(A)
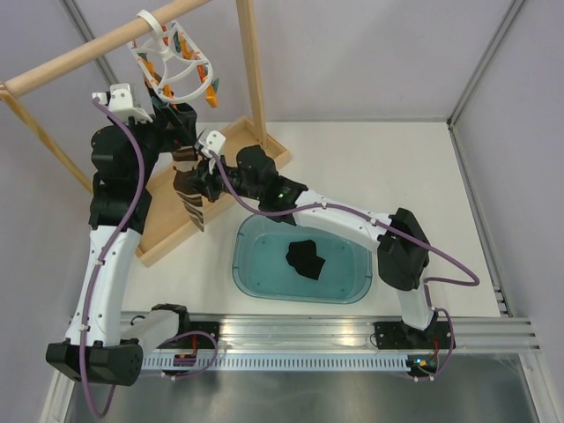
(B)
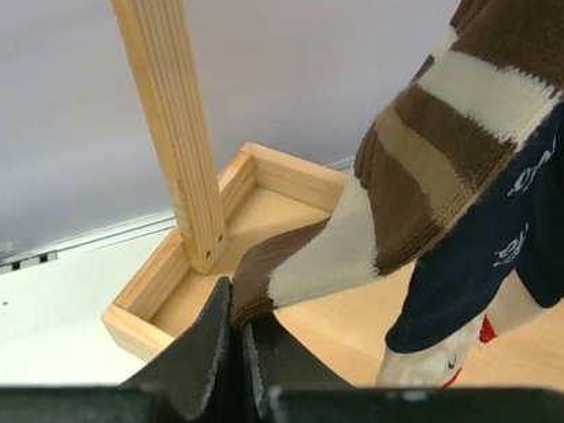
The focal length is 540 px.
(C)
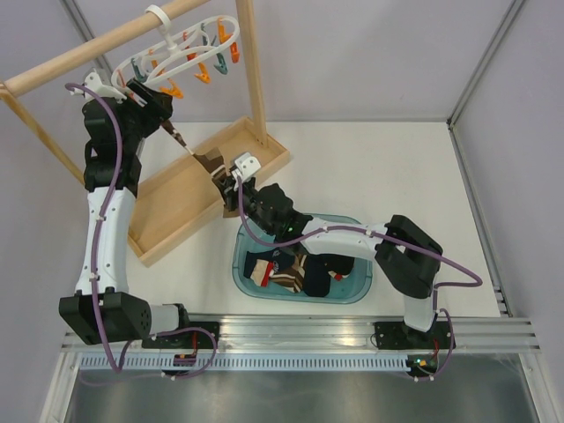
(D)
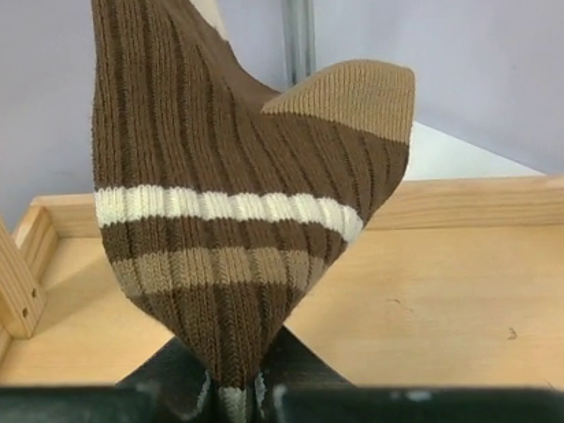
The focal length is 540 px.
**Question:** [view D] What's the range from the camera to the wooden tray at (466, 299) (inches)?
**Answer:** 17.9 inches

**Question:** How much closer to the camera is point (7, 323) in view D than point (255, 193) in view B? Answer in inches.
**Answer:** 5.5 inches

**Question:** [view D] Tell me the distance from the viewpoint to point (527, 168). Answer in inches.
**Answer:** 23.0 inches

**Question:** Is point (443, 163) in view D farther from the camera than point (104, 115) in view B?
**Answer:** yes

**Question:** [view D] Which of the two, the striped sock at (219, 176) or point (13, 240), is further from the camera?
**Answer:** point (13, 240)

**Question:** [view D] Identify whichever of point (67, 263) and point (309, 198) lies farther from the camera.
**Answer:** point (67, 263)

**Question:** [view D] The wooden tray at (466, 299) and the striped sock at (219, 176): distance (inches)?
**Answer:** 15.7 inches

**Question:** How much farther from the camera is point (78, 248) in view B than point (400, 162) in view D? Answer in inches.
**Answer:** 16.4 inches

